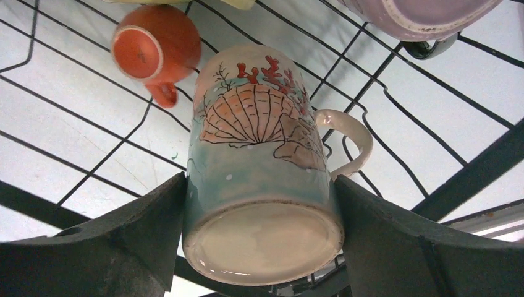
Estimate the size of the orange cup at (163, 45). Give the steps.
Real size ≈ 6.7 cm
Endpoints: (133, 79), (188, 18)
Size in pixels = sqrt((188 - 133)^2 + (79 - 18)^2) = 82 px
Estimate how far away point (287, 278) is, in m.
0.126
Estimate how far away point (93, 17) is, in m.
0.246
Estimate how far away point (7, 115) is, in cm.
31.2
